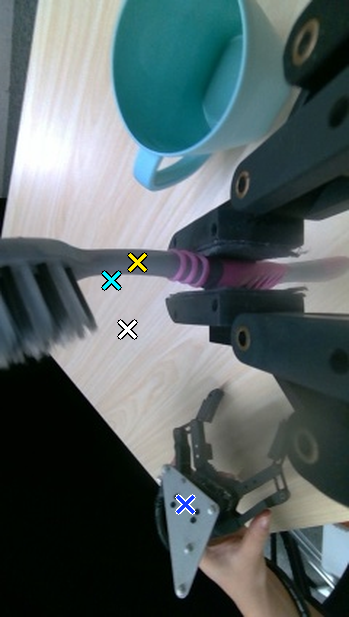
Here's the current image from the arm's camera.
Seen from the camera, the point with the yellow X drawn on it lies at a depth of 7.7 cm.
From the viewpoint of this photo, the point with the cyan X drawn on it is 40.9 cm away.
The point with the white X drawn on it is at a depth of 43.0 cm.
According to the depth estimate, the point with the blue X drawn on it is 27.3 cm from the camera.
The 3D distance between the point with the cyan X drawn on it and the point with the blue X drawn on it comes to 26.4 cm.
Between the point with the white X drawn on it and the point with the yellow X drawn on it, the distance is 35.9 cm.
